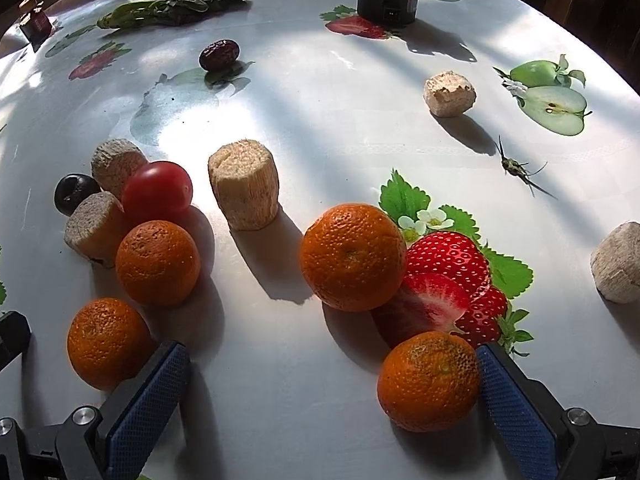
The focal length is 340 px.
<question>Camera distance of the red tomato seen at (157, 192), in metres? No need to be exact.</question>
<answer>~0.12 m.</answer>
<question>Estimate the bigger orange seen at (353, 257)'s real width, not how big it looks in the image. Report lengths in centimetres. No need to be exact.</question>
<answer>~3 cm.</answer>
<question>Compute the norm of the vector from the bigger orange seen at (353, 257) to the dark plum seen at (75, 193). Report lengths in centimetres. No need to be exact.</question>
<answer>~13 cm.</answer>
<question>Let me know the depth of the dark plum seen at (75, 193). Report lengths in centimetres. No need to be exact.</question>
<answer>~13 cm.</answer>
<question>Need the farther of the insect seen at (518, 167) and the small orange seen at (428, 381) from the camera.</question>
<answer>The insect.</answer>
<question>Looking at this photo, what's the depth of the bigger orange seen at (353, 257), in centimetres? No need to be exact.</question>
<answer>~10 cm.</answer>
